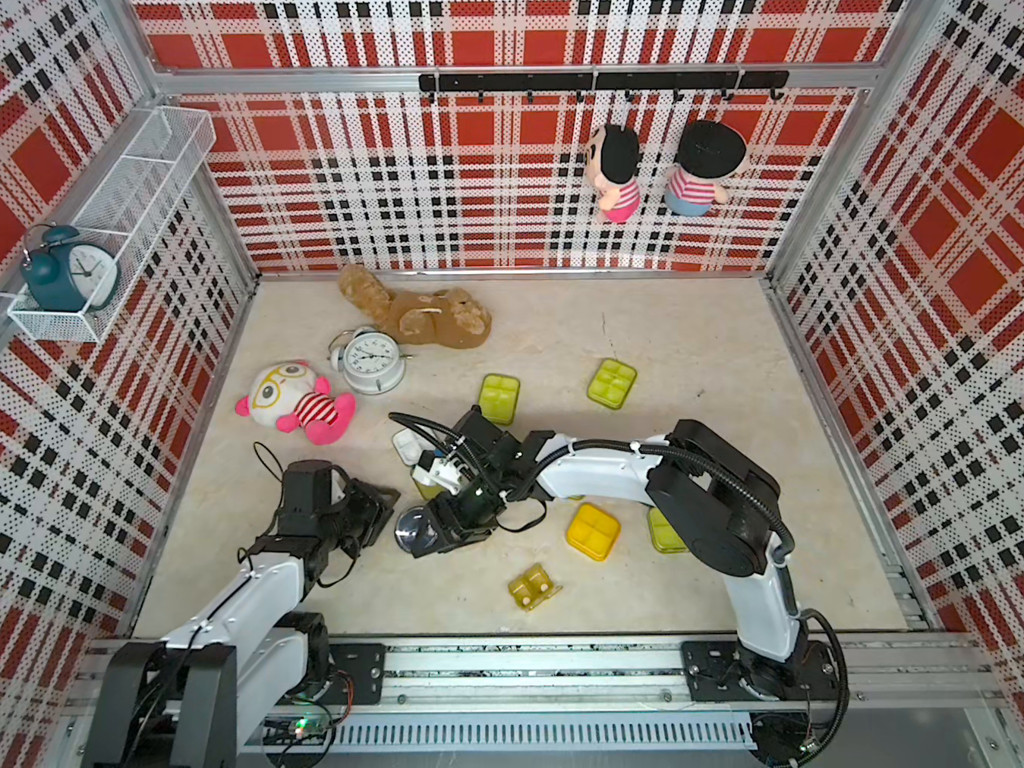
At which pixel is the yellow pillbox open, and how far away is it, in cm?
(593, 533), 86.5 cm
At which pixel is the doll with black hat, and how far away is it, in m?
(709, 152), 0.946 m
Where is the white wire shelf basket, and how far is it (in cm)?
(90, 276), 66.3 cm
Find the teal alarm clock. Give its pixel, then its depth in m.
(60, 272), 0.623 m
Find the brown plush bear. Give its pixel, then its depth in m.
(448, 318), 1.035 m
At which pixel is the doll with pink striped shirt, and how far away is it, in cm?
(613, 164), 97.3 cm
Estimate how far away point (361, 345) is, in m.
1.06
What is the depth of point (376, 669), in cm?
75.0
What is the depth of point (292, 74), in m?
0.91
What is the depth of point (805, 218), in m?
1.13
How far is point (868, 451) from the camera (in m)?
1.00
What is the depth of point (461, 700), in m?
0.74
